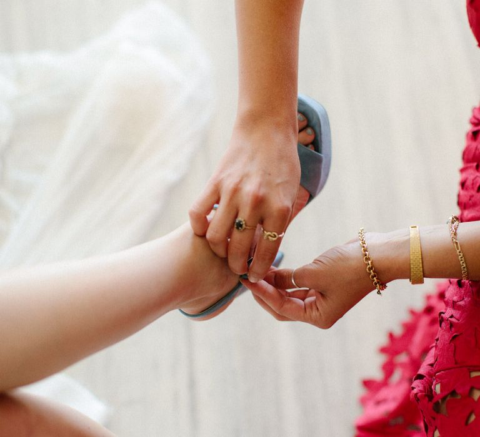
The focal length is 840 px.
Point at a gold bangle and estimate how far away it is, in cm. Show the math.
Pixel: (370, 263)
Edges: (359, 230), (380, 295)
Span in the image = √((380 − 359)² + (295 − 230)²) = 68 px
Real span ≈ 5.9 cm
Distance = focal length × real span / span in the image = 840 × 5.9 / 68 = 72.9 cm
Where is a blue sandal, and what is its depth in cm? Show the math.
Pixel: (308, 178)
Edges: (201, 317), (327, 115)
Span in the image = √((327 − 201)² + (317 − 115)²) = 238 px
Real span ≈ 24.4 cm
Distance = focal length × real span / span in the image = 840 × 24.4 / 238 = 86.1 cm
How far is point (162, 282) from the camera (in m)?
0.723
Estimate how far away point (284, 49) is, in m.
0.729
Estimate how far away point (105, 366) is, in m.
0.991
